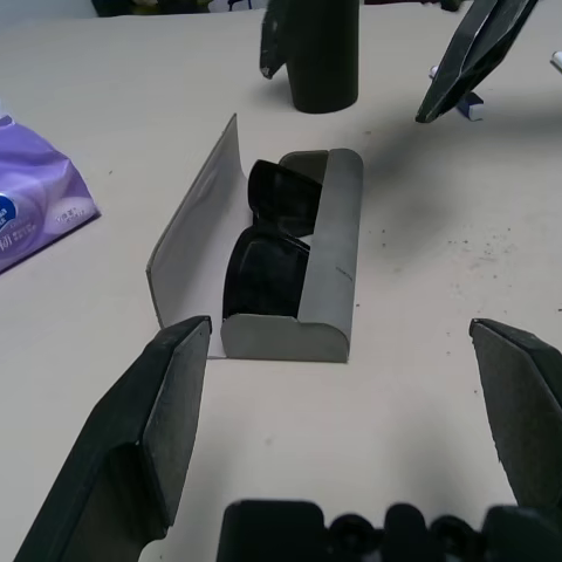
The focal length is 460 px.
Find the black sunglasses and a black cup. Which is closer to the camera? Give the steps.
Black sunglasses: at (269, 231), depth ≈ 23.8 cm
Black cup: at (322, 52), depth ≈ 36.5 cm
Compare the depths: 23.8 < 36.5
Closer to the camera: black sunglasses
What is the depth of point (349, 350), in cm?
20.3
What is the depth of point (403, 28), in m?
0.56
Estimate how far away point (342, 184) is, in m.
0.26
